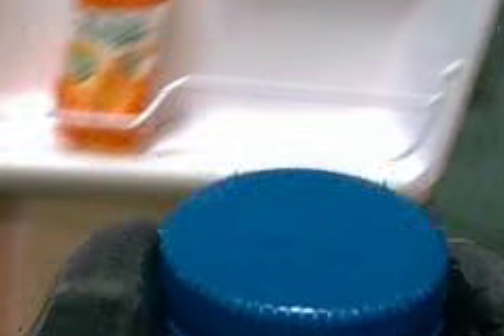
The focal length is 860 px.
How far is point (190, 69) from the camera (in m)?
0.510
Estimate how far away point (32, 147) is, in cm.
45.0
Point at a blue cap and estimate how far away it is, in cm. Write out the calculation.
Location: (303, 275)
Endpoints: (166, 300), (443, 300)
Span in pixels = 443 - 166 = 277 px
Actual span: about 2.5 cm
Distance = focal length * actual span / span in pixels = 860 * 2.5 / 277 = 7.8 cm
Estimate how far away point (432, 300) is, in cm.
7.7
